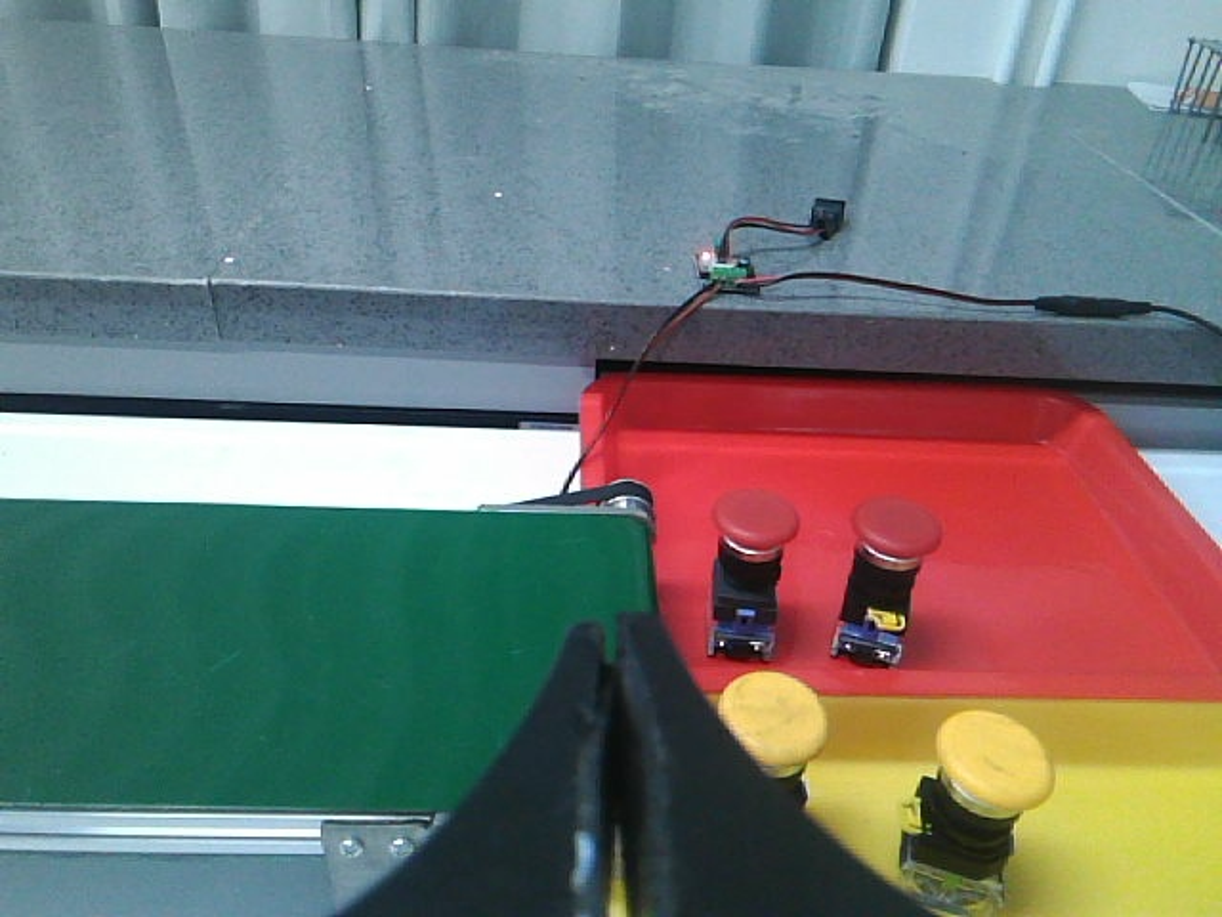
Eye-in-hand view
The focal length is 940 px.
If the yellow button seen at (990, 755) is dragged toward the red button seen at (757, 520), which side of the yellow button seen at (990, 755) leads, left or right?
left

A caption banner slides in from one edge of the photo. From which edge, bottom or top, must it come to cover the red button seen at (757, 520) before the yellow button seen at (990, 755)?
top

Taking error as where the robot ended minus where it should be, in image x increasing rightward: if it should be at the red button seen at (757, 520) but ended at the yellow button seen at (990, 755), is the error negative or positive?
positive

